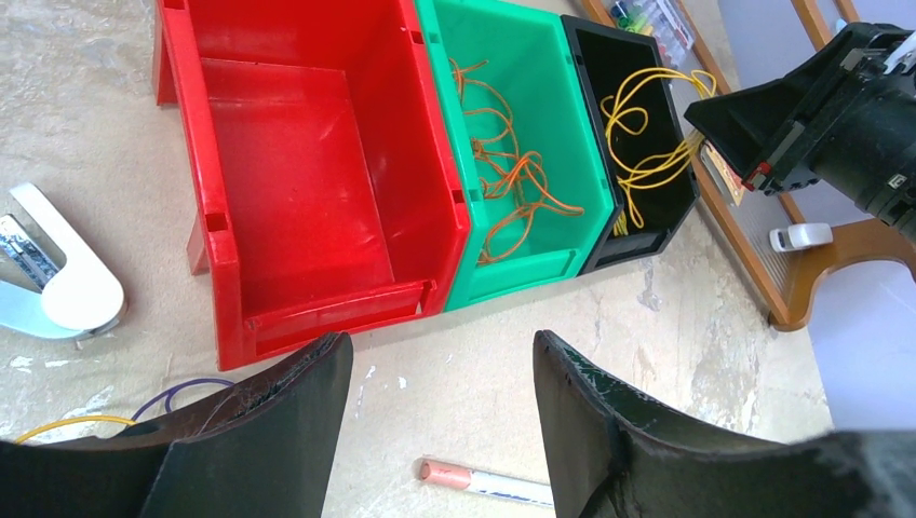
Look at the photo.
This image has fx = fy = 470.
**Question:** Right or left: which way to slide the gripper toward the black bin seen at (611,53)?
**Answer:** right

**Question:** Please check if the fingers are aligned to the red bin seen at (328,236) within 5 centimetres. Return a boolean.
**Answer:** false

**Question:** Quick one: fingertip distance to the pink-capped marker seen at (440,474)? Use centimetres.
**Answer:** 16.4

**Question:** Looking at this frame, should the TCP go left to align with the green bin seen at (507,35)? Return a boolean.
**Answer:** false

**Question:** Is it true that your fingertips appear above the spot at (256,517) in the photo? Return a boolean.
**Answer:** true

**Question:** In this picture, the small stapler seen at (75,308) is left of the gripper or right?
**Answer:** left

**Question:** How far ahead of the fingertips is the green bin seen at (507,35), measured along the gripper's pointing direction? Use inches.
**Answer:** 9.4

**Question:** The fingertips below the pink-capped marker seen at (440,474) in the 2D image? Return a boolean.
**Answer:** false

